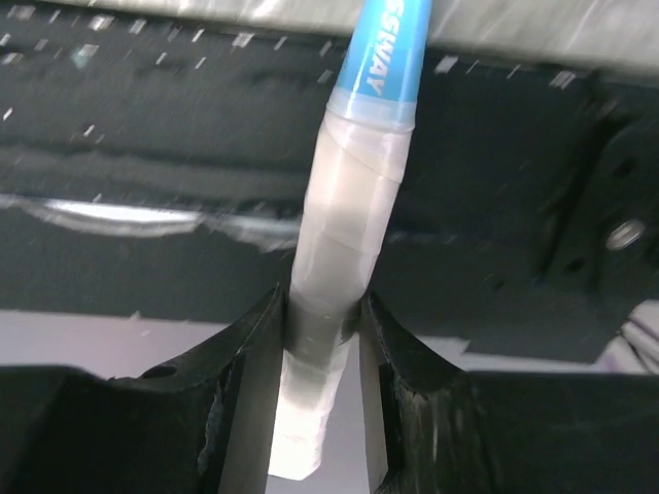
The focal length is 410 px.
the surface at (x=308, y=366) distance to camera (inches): 6
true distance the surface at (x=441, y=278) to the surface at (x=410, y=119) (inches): 3
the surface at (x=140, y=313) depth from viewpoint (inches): 7
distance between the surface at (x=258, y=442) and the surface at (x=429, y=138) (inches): 4
